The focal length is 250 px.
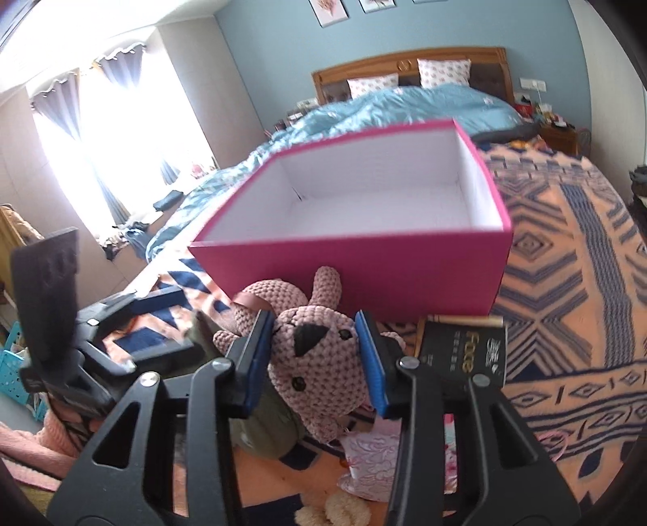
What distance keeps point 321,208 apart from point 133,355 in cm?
33.9

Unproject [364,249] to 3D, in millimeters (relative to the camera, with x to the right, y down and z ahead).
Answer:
(32, -3, 156)

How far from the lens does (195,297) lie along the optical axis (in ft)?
1.124

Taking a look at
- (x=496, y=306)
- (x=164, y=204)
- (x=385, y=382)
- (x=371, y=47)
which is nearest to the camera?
(x=385, y=382)

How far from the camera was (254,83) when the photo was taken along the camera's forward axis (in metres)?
2.323

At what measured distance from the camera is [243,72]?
2.254 metres

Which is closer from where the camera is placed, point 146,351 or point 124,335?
point 146,351

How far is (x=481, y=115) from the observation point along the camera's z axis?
0.919 metres

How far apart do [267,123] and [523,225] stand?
2983mm

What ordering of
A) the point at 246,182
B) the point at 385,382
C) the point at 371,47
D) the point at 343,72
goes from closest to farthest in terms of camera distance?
the point at 385,382 → the point at 246,182 → the point at 371,47 → the point at 343,72

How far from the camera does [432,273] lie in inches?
5.92

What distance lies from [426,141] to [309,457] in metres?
0.370

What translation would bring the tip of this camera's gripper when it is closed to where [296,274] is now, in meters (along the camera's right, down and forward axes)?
(-0.015, -0.020, 0.069)

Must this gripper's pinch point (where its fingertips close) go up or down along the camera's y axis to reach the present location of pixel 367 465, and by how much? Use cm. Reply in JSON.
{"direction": "down", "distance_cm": 7.3}

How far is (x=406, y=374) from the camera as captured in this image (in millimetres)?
69

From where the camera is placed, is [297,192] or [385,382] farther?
[297,192]

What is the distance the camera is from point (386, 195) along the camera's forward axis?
0.360 meters

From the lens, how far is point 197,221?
0.588 m

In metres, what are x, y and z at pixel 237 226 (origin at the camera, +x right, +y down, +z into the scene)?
(-0.101, -0.037, 0.324)

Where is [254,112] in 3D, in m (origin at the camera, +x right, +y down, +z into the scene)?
(-0.707, -1.690, 2.575)

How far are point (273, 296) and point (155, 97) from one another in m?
2.799

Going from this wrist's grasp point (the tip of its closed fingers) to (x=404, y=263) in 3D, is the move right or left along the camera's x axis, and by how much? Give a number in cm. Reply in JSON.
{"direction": "right", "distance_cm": 5.8}

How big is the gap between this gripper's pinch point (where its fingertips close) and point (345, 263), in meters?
0.056

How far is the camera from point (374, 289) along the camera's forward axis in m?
0.183

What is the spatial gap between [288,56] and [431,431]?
9.138 feet

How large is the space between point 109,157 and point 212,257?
2.427 meters

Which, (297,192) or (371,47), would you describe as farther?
(371,47)
